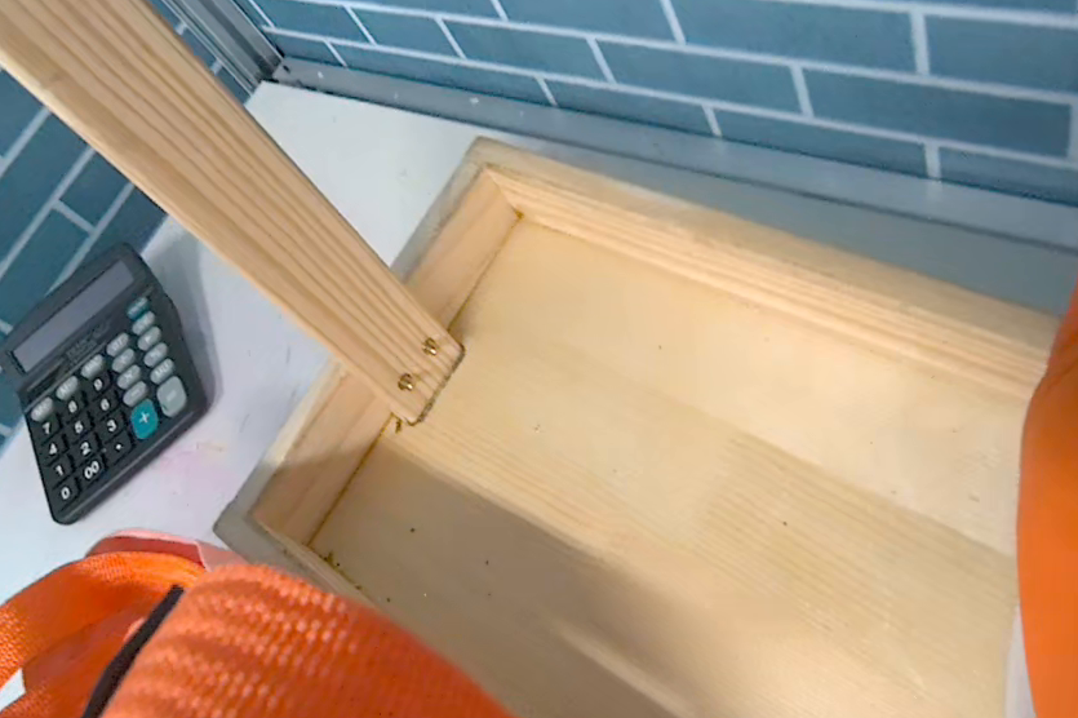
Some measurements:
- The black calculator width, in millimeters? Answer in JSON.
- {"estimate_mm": 120}
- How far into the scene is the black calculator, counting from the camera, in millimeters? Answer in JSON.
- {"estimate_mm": 563}
